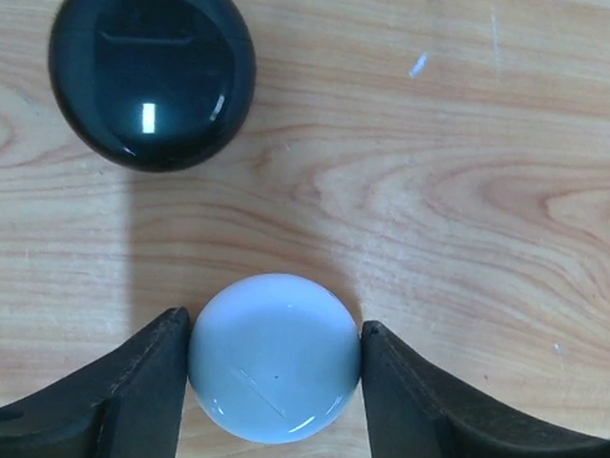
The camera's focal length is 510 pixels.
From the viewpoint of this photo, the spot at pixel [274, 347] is 5.0 in away.
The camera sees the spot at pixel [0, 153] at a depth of 5.2 in.
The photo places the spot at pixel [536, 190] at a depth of 6.2 in.
